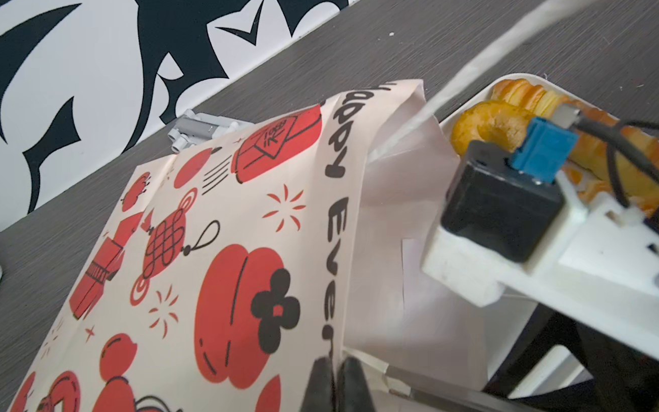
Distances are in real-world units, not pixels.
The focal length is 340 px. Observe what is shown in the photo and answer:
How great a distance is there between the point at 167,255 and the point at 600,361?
0.196 meters

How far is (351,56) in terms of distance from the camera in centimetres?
47.2

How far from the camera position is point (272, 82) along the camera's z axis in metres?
0.482

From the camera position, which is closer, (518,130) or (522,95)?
(518,130)

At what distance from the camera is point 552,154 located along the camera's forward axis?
0.331 ft

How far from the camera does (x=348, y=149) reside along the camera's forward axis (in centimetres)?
13.4

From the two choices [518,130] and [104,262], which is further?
[518,130]

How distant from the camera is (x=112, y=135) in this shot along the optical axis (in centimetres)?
48.8

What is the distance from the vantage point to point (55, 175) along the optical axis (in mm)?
480

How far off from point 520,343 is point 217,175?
0.180 meters

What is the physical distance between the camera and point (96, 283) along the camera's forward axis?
222mm

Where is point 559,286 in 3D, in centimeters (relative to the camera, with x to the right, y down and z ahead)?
(7.0, 2.3, 10.3)

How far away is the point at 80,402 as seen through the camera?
17.2cm

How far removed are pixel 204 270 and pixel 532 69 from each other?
1.376ft

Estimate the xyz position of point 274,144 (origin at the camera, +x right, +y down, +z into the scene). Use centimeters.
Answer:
(-2.8, -3.0, 17.2)

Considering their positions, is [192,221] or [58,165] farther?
[58,165]

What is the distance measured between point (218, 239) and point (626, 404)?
0.531ft

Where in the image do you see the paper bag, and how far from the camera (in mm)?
(204, 290), 151 mm
